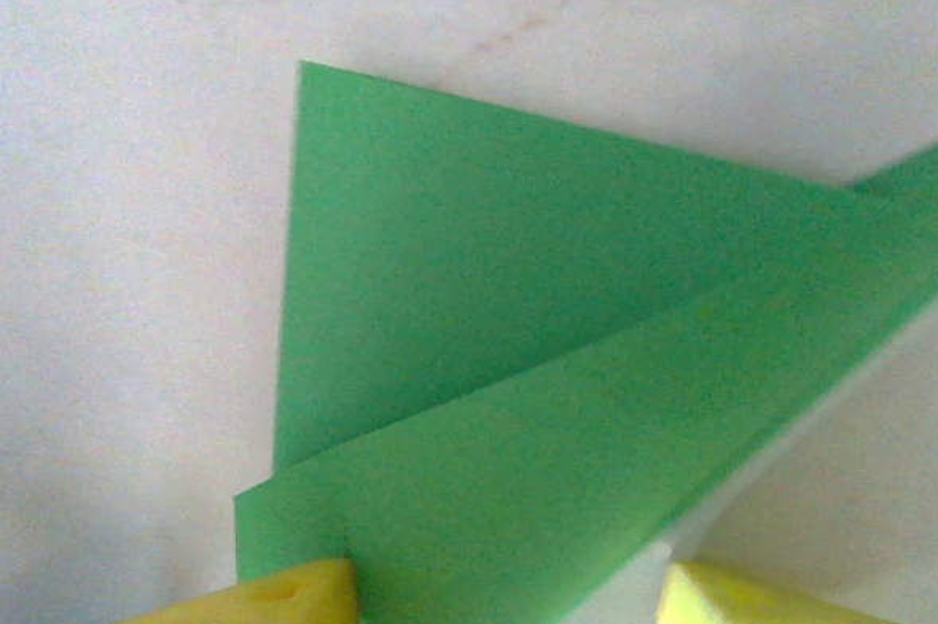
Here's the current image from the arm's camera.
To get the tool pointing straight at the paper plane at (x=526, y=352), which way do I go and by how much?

0.0 in to the right and 1.4 in up.

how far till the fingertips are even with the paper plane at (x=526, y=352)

0.4 in.

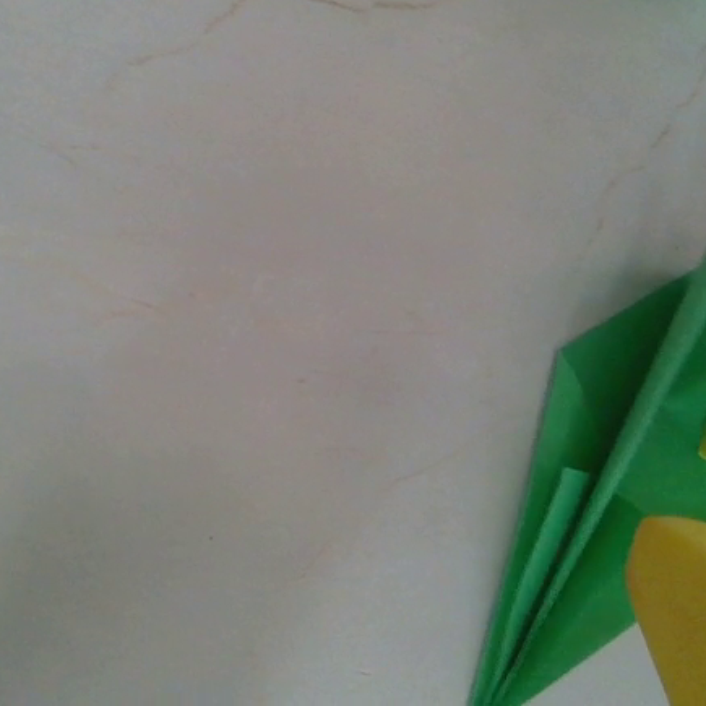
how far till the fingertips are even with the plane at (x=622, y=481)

4.5 in.

